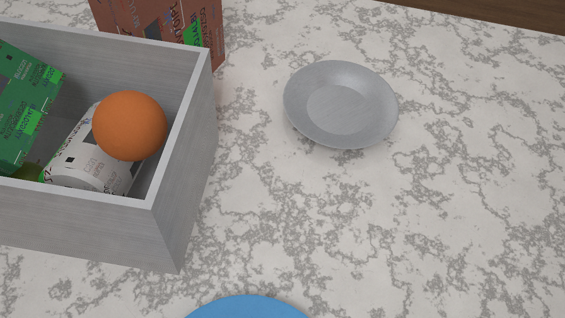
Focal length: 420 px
- which farther the plate near (340, 104) or the spot at pixel (33, 62): plate near (340, 104)
- the spot at pixel (101, 273) depth from viewpoint (millimetres): 488
- d_depth(the spot at pixel (359, 86), the spot at pixel (110, 206)) (millimetres): 312
- measured depth of the spot at pixel (42, 229) (millimetres): 432
- the spot at pixel (135, 267) depth estimate (millimetres): 491
